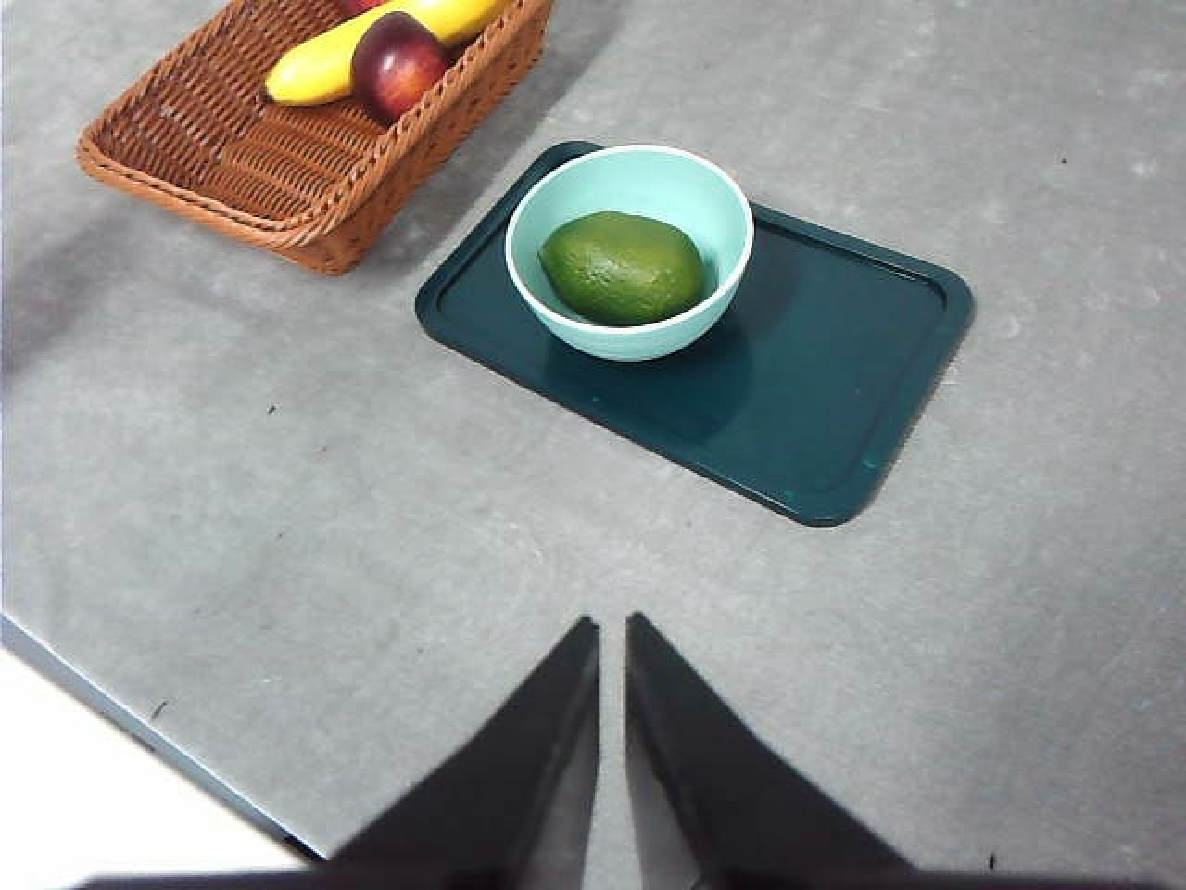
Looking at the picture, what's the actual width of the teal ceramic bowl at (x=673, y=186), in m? Probably around 0.117 m.
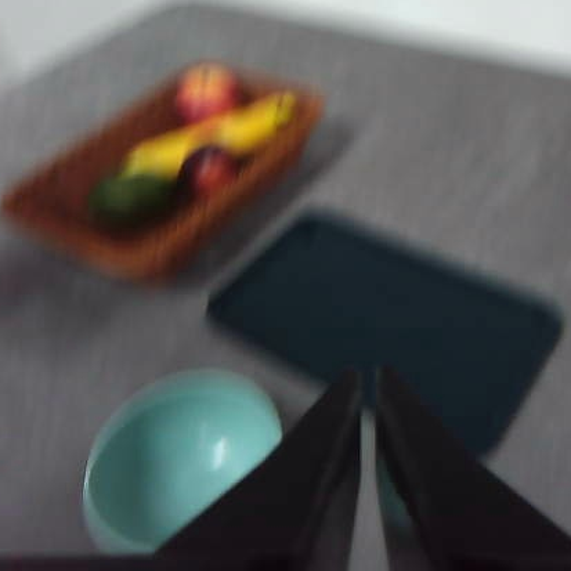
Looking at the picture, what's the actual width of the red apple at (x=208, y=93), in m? Probably around 0.071 m.
